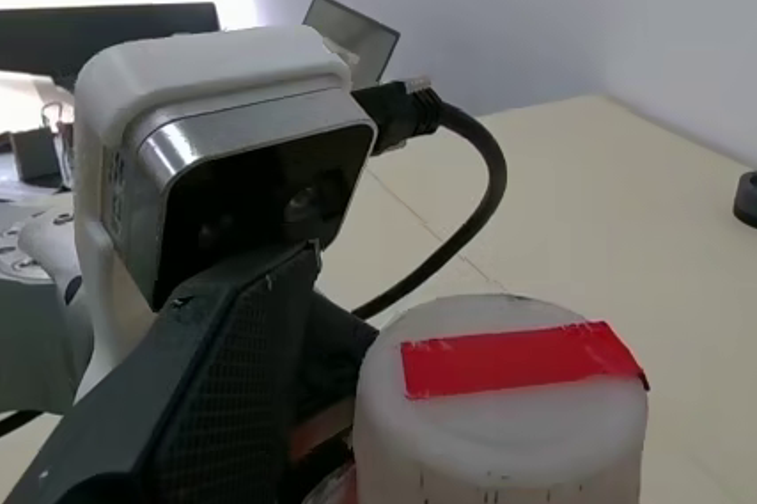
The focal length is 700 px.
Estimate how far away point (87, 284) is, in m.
0.148
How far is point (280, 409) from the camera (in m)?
0.082
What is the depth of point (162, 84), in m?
0.111
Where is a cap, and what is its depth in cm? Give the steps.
Position in the image: (504, 433)
Endpoints: (355, 452), (642, 452)
Span in the image = 642 - 355 = 287 px
Actual span ~ 3.7 cm
Depth = focal length * actual span / span in the image = 700 * 3.7 / 287 = 9.0 cm
